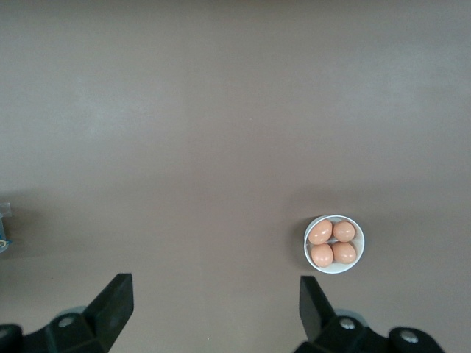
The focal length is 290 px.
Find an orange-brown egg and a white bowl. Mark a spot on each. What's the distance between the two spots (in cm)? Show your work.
Orange-brown egg: pixel (344, 251), depth ≈ 55.2 cm
White bowl: pixel (335, 268), depth ≈ 56.5 cm
Difference in the image plane ≈ 3.7 cm
Depth difference = 56.5 - 55.2 = 1.3 cm
Distance = √(difference in the image plane² + depth difference²) = √(3.7² + 1.3²) = 3.9 cm
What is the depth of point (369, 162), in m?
0.576
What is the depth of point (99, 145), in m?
0.560
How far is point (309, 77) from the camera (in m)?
0.550
